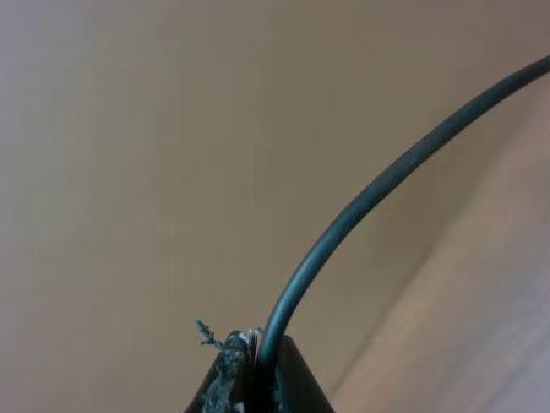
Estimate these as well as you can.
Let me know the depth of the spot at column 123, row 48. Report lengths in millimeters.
It's 329 mm away.
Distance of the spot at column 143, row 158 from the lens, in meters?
0.368 m.
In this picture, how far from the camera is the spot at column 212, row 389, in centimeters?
Estimated at 6.6 cm.
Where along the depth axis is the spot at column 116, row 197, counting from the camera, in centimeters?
37.3 cm or so.
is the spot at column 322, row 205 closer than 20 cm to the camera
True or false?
False.
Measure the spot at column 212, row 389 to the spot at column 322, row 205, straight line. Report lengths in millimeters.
Roughly 400 mm.
